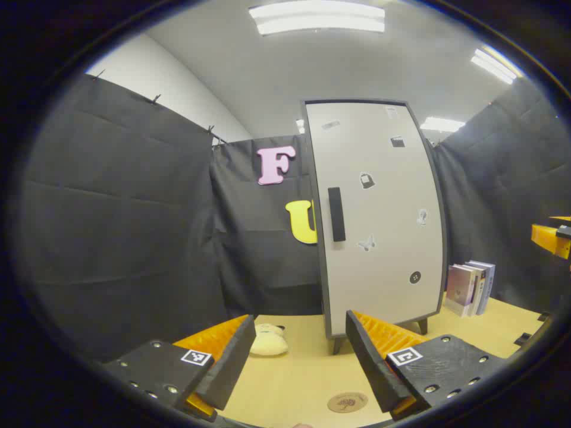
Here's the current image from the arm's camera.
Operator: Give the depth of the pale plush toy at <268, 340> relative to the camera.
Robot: The camera is separated from the pale plush toy at <268, 340> by 20.2 inches.
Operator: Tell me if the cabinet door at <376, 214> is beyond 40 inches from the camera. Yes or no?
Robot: no
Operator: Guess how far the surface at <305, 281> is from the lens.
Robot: Looking through the camera, the surface at <305, 281> is about 42.1 inches away.
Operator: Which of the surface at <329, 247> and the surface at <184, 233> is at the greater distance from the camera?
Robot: When the surface at <329, 247> and the surface at <184, 233> are compared by camera distance, the farther is the surface at <184, 233>.
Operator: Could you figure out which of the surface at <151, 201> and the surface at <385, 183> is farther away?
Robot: In terms of distance to the camera, between the surface at <151, 201> and the surface at <385, 183> the larger belongs to the surface at <151, 201>.
